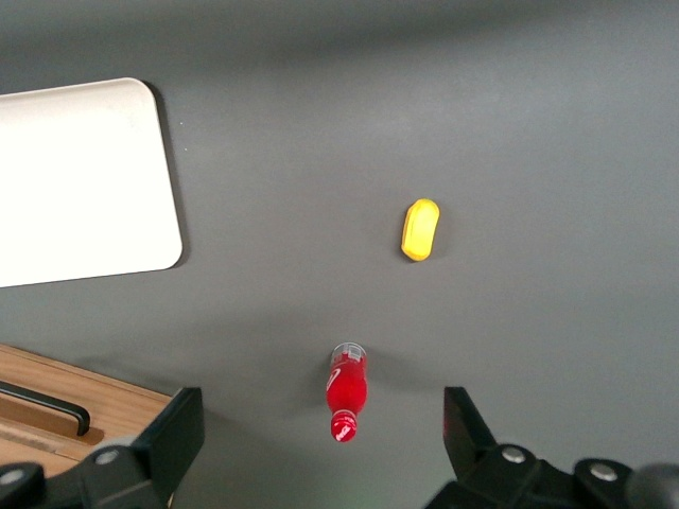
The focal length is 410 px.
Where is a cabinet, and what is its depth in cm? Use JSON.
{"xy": [64, 408], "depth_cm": 50.3}
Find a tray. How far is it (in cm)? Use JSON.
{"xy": [85, 179], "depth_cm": 57.5}
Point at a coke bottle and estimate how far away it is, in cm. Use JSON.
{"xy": [347, 390], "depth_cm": 50.3}
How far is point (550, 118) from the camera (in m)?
0.552
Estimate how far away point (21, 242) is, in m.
0.591
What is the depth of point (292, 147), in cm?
56.4
